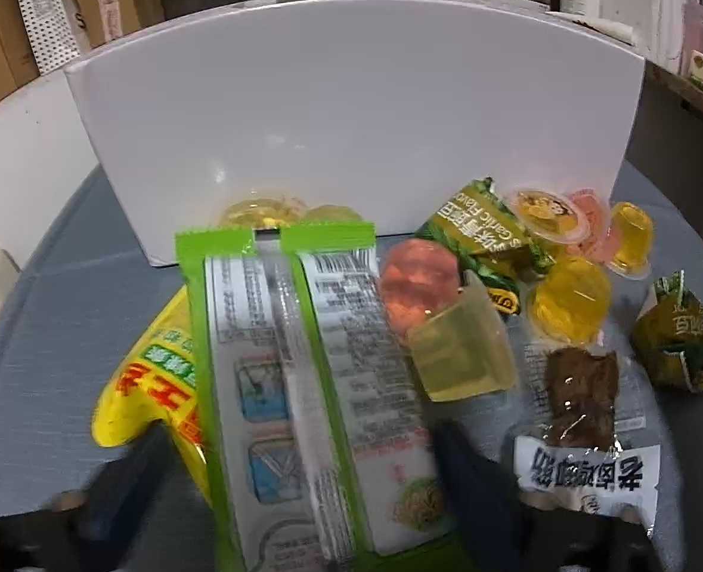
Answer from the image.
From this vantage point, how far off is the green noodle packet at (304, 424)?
~3.6 in
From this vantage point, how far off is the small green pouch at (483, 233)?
~6.0 in
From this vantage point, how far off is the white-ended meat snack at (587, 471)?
~3.8 in
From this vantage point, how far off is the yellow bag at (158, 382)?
~4.0 in
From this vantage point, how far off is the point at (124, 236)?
~8.2 in
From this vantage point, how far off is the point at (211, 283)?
~4.5 in
